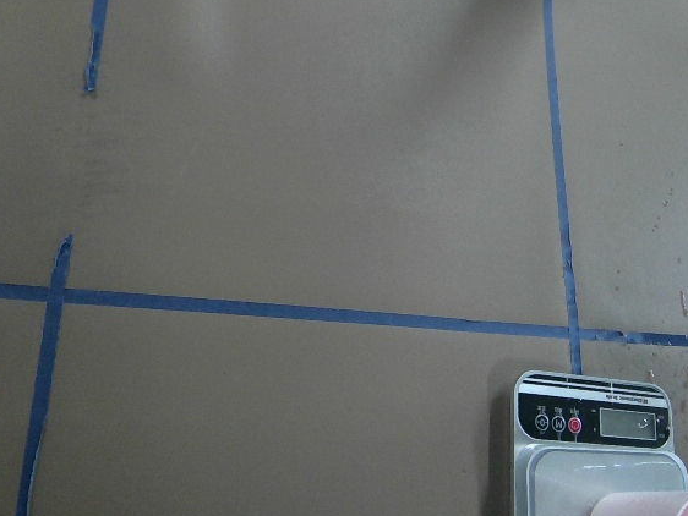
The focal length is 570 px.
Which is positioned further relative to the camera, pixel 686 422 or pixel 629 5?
pixel 629 5

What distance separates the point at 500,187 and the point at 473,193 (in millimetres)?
28

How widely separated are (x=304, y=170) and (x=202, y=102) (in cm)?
9.2

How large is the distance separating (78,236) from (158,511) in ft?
0.617

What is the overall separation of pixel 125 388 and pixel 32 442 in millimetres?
61

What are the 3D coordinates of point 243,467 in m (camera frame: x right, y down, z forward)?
(-0.068, 0.141, 0.378)

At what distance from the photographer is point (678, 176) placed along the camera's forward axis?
1.845ft

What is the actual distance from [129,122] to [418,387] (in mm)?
288

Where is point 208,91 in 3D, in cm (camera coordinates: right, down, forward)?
(-10.3, -12.8, 43.7)

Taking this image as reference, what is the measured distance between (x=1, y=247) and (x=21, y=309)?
0.142 ft

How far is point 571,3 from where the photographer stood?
0.575 metres

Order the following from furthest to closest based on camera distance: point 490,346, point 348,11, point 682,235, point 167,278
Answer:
1. point 682,235
2. point 348,11
3. point 490,346
4. point 167,278

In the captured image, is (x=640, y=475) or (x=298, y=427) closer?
(x=298, y=427)

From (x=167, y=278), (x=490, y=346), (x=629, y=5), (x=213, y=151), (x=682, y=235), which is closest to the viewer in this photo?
(x=167, y=278)

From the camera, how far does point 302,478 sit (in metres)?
0.388

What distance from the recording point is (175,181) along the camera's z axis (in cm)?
41.2

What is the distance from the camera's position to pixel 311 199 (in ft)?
1.444

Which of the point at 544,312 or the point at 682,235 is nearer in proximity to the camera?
the point at 544,312

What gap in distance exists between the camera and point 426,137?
0.485 metres

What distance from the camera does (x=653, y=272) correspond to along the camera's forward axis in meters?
0.524

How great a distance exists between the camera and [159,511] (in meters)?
0.357

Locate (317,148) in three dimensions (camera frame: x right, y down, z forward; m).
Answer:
(-0.021, -0.087, 0.453)

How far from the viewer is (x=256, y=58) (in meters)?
0.456
